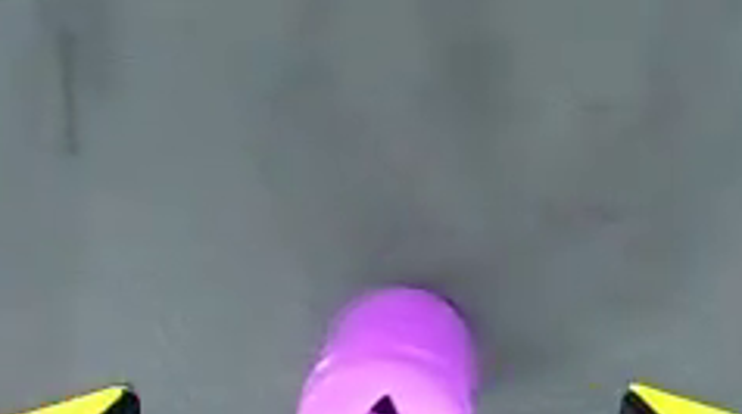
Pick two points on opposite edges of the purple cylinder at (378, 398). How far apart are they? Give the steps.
True span ~ 3.1 cm
Edge pixels: (300, 398), (472, 398)
Span in the image = 472 - 300 = 172 px
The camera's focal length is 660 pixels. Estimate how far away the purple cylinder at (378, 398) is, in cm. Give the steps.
Depth = focal length * true span / span in the image = 660 * 3.1 / 172 = 11.9 cm
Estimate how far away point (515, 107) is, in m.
0.155
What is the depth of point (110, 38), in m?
0.164
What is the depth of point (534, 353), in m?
0.156
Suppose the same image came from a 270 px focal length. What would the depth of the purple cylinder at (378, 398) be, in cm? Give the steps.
Depth = focal length * true span / span in the image = 270 * 3.1 / 172 = 4.9 cm
